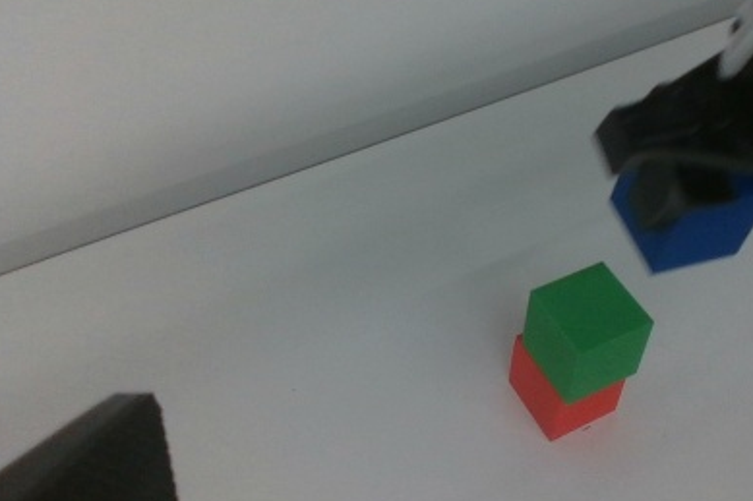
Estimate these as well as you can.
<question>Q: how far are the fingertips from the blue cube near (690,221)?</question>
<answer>0.259 m</answer>
